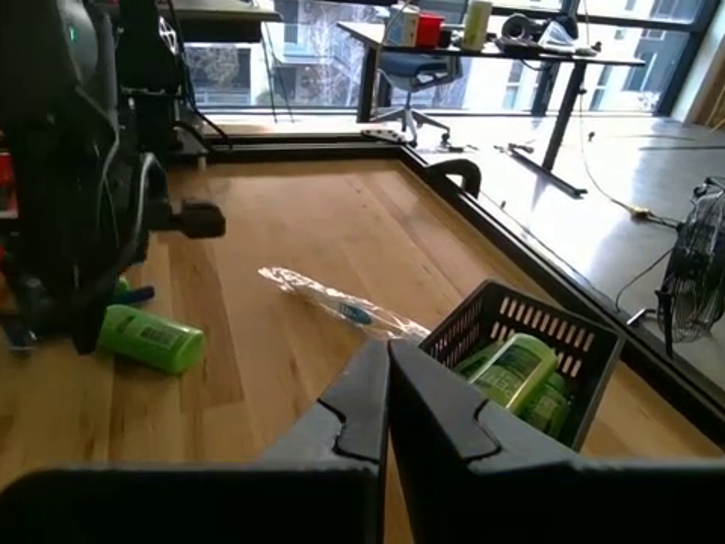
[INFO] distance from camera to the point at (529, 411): 32.5 centimeters.
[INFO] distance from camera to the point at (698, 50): 455.2 centimeters.
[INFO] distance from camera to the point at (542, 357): 34.6 centimeters.
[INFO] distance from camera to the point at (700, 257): 165.8 centimeters.
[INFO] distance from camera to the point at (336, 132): 81.8 centimeters.
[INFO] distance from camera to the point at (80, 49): 22.2 centimeters.
